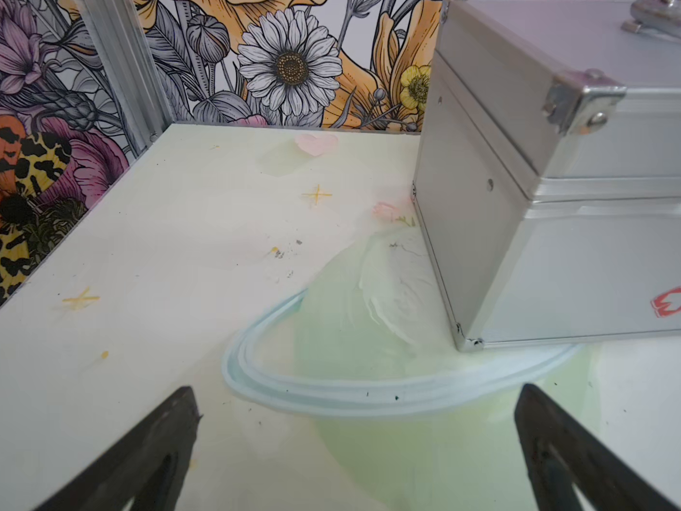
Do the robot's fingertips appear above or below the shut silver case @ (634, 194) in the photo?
Below.
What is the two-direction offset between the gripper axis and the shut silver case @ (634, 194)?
Right 10.8cm, up 3.9cm.
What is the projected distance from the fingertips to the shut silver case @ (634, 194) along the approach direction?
5.6cm.
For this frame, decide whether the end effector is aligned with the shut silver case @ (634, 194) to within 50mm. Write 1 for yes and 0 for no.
0
